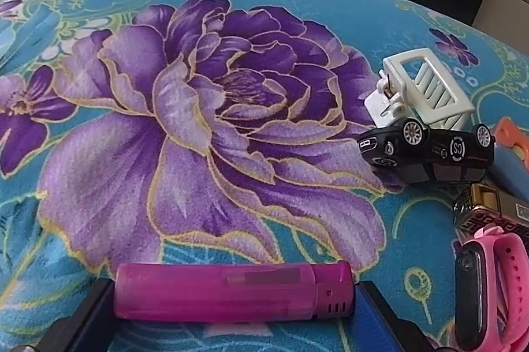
**which way does the pink lighter need to move to get to the black toy car? left or right?
A) left
B) right**
B) right

**left or right: which way should the floral cloth at [104, 107] move to be centred horizontally in the shot?
A) right
B) left**
A) right

**Robot gripper fingers open to 1.4 in: is the pink lighter narrow enough to fit between them?
A) No
B) Yes**
B) Yes

**Quick one: is the floral cloth at [104, 107] farther from the lens than the pink lighter, or closer?
A) closer
B) farther**
B) farther

**In this photo, would you say the black toy car is down or up from the pink lighter?
A) up
B) down**
A) up

**Picture-wise, is the floral cloth at [104, 107] up or down from the pink lighter?
A) up
B) down**
A) up

